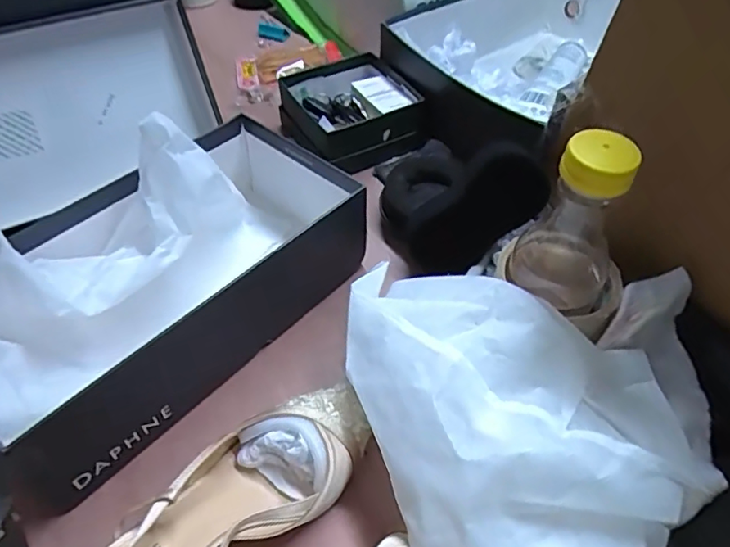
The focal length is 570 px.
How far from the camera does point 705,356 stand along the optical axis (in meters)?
0.38

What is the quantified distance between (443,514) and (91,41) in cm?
50.4

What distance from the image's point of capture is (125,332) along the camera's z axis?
447mm

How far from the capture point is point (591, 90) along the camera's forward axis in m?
0.40

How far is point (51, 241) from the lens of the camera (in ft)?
1.40

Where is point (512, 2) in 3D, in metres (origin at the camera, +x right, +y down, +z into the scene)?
(0.187, -0.344, 0.722)

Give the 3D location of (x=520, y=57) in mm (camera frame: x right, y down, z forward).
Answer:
(213, -294, 777)

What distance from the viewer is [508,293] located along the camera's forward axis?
0.37 m

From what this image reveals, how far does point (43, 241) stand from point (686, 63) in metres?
0.47

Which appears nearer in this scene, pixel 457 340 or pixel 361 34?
pixel 457 340

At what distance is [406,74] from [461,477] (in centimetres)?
46.5

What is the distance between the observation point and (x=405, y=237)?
0.49 metres

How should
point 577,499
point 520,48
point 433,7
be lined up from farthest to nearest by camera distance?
point 520,48, point 433,7, point 577,499

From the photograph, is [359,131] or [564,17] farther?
[564,17]

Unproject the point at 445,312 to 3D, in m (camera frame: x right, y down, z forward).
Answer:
(0.053, 0.025, 0.373)

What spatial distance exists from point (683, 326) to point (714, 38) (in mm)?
193

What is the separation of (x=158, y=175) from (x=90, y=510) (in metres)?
0.23

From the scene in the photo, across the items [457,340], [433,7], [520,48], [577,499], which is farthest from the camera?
[520,48]

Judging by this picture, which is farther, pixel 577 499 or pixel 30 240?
pixel 30 240

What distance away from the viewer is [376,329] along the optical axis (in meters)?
0.37

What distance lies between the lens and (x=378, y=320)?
374mm

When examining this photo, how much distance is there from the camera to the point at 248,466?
0.38m

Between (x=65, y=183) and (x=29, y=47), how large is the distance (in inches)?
5.21
